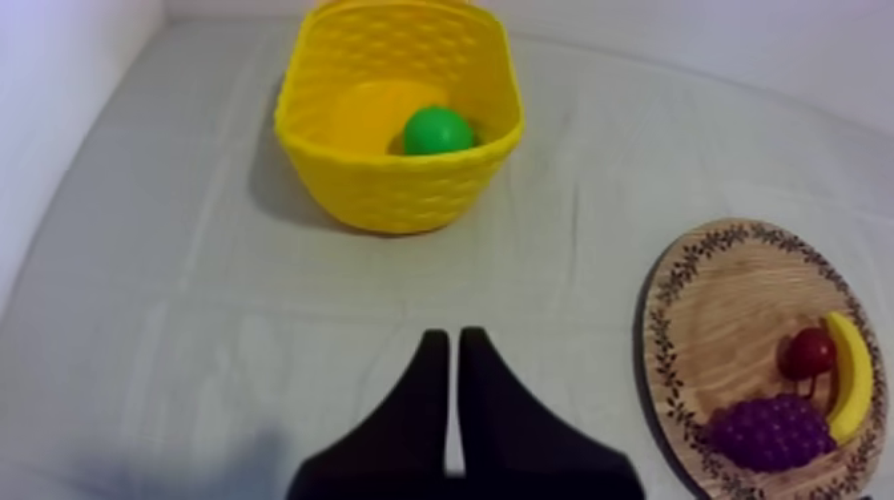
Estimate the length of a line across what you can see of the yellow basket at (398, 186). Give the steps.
Real size ≈ 19.0 cm
Opposite edges: (274, 117), (524, 117)
Size in the image = 524 − 274 = 250 px
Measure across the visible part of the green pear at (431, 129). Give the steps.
Real size ≈ 6.1 cm
Opposite edges: (403, 132), (470, 126)
Size in the image = √((470 − 403)² + (132 − 126)²) = 67 px
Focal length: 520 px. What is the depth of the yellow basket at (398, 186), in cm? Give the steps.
Distance = focal length × real size ÷ size in the image = 520 × 19.0 ÷ 250 = 39.5 cm
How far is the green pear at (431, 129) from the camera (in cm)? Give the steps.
Distance = focal length × real size ÷ size in the image = 520 × 6.1 ÷ 67 = 47.3 cm
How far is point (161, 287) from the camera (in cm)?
40.9
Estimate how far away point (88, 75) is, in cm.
47.0
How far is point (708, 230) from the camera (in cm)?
47.6
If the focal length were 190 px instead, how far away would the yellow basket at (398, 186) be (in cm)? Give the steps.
Distance = focal length × real size ÷ size in the image = 190 × 19.0 ÷ 250 = 14.4 cm
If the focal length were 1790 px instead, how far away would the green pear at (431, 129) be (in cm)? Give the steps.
Distance = focal length × real size ÷ size in the image = 1790 × 6.1 ÷ 67 = 163.0 cm
